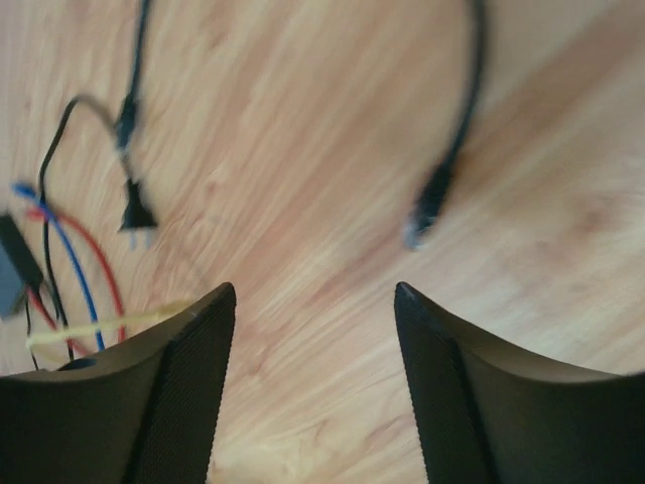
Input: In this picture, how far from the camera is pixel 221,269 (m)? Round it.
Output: It's 0.30 m away.
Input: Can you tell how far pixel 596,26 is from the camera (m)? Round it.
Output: Its depth is about 0.14 m.
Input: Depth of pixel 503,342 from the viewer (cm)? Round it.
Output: 9 cm, roughly.
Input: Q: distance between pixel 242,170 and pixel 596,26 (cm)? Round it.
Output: Straight line: 20 cm.
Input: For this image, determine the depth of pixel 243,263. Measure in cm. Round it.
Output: 28 cm, roughly.
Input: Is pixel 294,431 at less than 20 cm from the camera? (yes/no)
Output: No
